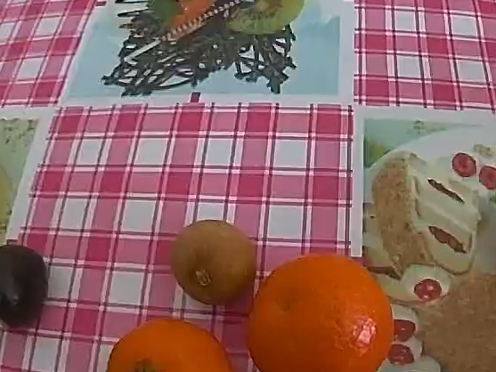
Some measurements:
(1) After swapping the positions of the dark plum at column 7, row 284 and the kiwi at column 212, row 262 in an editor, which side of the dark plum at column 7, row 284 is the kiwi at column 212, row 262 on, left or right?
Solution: left
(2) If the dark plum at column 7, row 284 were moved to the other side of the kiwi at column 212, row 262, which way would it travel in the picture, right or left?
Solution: right
